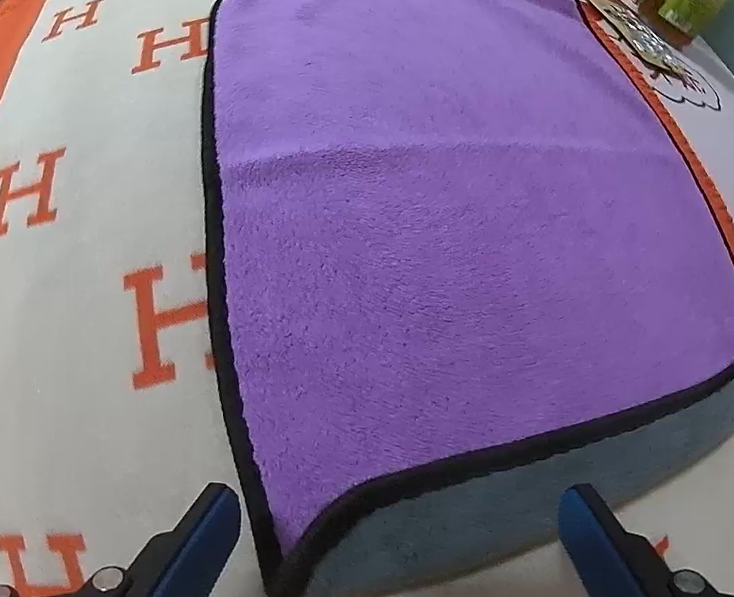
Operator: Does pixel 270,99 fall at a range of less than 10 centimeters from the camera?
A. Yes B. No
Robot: B. No
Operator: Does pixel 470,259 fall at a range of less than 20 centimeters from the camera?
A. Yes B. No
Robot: A. Yes
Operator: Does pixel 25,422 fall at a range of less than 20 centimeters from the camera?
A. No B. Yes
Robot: B. Yes
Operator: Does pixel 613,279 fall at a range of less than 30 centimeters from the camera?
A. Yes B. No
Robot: A. Yes
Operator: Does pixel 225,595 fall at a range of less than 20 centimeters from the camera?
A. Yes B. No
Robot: A. Yes
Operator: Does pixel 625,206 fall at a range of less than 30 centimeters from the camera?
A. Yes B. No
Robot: A. Yes
